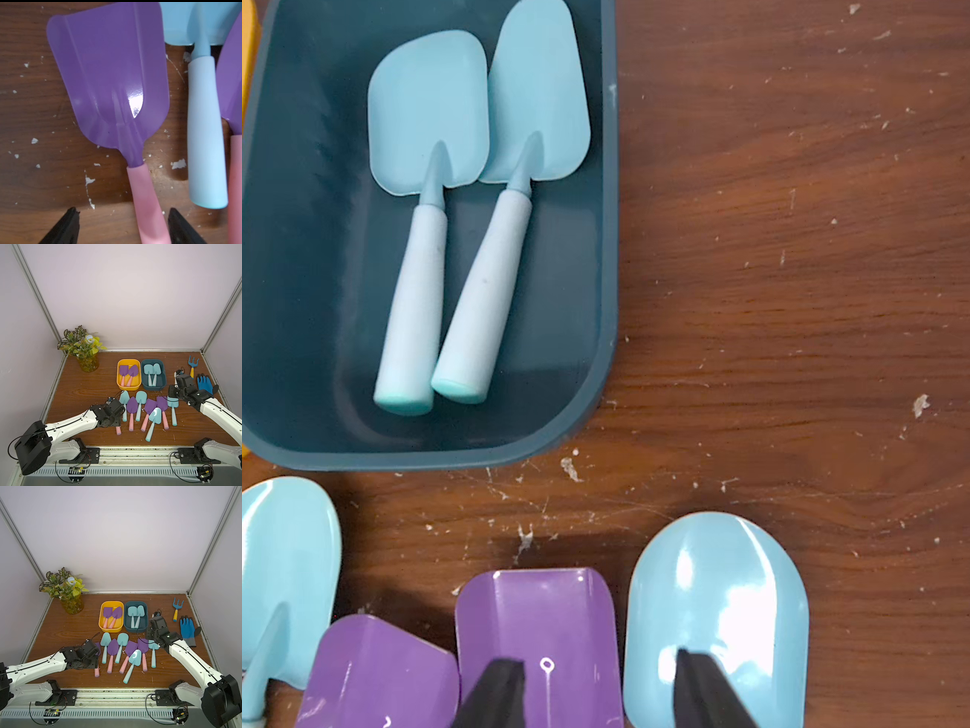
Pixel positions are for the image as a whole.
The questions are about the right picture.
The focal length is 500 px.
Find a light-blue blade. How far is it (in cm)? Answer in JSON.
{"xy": [733, 585], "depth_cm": 20.7}
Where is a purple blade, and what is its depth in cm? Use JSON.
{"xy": [572, 626], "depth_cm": 21.1}
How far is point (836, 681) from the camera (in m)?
0.208
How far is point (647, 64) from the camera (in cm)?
28.8
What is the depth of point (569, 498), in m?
0.240
